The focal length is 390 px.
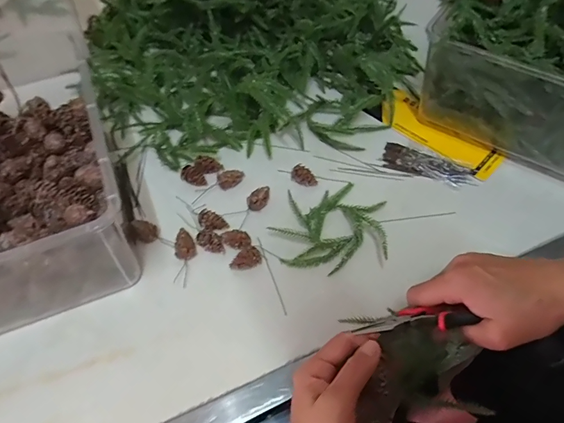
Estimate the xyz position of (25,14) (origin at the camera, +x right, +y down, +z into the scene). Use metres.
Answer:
(-0.475, -0.365, 0.740)

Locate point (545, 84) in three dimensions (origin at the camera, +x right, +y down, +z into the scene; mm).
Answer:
(287, -139, 419)

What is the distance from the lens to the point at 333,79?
610 mm

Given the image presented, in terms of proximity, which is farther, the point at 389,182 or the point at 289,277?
the point at 389,182

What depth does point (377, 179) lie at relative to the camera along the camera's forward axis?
51.9 cm

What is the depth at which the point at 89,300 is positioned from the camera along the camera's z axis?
1.382ft

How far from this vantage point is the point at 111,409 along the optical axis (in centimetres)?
36.9

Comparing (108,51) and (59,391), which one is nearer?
(59,391)

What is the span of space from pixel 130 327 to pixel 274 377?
0.160 m

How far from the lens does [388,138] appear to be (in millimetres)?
554

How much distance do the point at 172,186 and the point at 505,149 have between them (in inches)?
17.57

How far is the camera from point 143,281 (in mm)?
440

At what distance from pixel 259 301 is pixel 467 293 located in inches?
8.29

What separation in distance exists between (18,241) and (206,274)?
181 millimetres

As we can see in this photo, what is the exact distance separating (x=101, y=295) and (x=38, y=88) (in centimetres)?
46.3

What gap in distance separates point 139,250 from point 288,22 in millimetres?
413

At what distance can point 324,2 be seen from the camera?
2.033 ft

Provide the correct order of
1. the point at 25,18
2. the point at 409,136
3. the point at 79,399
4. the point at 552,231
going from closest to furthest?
the point at 79,399 → the point at 552,231 → the point at 409,136 → the point at 25,18

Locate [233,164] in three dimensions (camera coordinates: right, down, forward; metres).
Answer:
(-0.065, -0.064, 0.533)

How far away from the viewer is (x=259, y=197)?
476mm

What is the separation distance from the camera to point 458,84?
1.600 feet

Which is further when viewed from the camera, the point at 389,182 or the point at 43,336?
the point at 389,182

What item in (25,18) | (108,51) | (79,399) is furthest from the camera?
(25,18)
